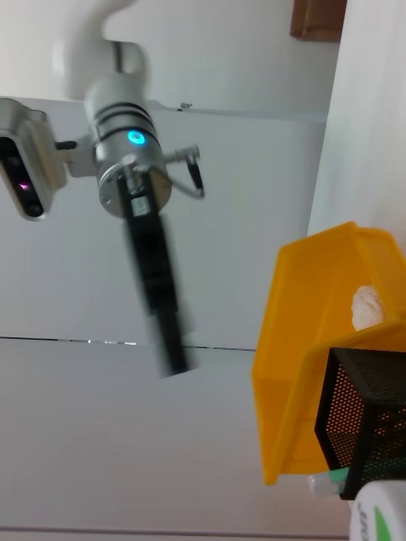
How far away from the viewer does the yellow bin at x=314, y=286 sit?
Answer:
about 52.2 centimeters
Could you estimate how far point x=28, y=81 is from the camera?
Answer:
about 221.9 centimeters
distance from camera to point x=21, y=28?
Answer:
about 215.3 centimeters
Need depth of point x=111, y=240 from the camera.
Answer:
about 88.1 centimeters
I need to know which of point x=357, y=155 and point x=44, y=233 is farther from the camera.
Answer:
point x=44, y=233
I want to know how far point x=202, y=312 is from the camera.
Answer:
about 92.7 centimeters
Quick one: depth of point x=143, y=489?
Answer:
about 61.2 centimeters
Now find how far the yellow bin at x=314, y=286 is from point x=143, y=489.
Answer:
about 31.6 centimeters
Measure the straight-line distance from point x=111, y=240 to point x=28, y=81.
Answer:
about 165.3 centimeters
